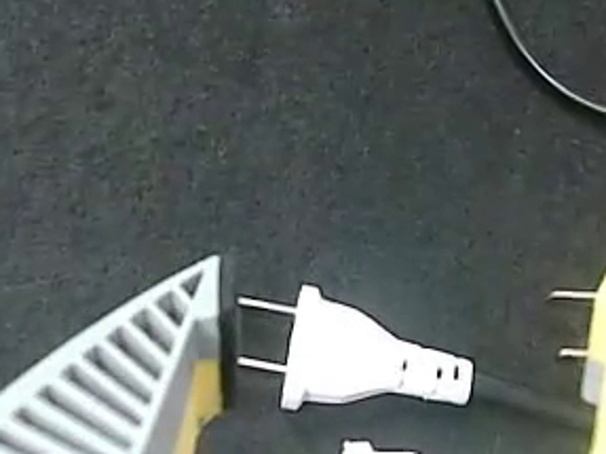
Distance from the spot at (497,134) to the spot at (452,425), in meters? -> about 0.069m
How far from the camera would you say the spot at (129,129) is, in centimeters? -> about 22.1cm
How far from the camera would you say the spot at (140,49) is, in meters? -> about 0.229m
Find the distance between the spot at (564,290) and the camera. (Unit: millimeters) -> about 216mm
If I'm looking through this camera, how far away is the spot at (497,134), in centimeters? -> about 22.9cm
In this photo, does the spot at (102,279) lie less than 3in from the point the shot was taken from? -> nope
